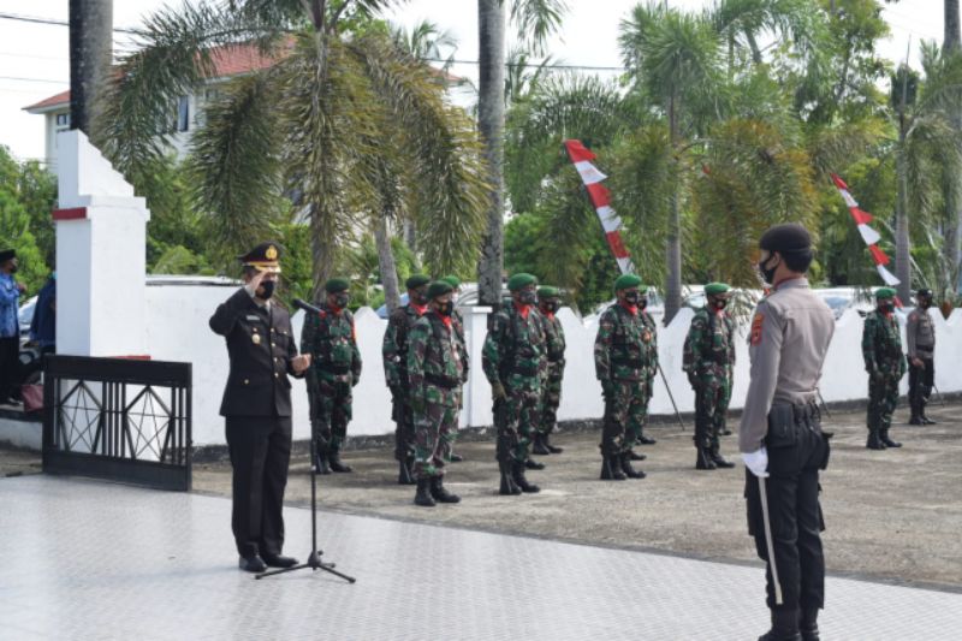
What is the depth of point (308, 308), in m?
8.094
